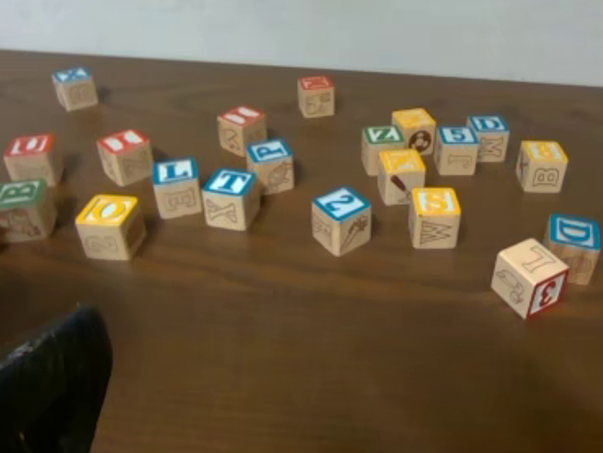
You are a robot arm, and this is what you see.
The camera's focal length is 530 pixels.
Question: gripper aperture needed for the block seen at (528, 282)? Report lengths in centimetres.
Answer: About 4.4 centimetres, judging by the image.

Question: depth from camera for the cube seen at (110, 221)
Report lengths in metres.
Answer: About 0.325 metres from the camera.

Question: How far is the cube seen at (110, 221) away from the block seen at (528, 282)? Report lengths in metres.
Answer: Approximately 0.252 metres.

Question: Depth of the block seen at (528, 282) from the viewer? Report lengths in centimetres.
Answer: It's 29.3 centimetres away.

